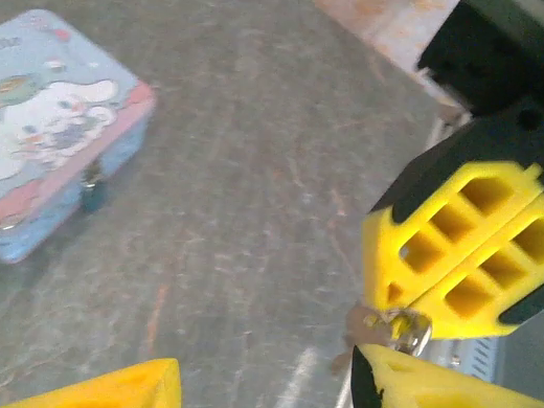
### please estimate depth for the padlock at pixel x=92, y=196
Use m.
Roughly 0.343 m

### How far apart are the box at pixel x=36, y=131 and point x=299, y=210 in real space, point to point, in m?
Roughly 0.269 m

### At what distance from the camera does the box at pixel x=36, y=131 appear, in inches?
Roughly 11.6 in

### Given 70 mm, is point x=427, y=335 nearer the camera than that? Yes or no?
No

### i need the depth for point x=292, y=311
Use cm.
Roughly 39.9 cm

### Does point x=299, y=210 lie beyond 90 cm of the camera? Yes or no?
No

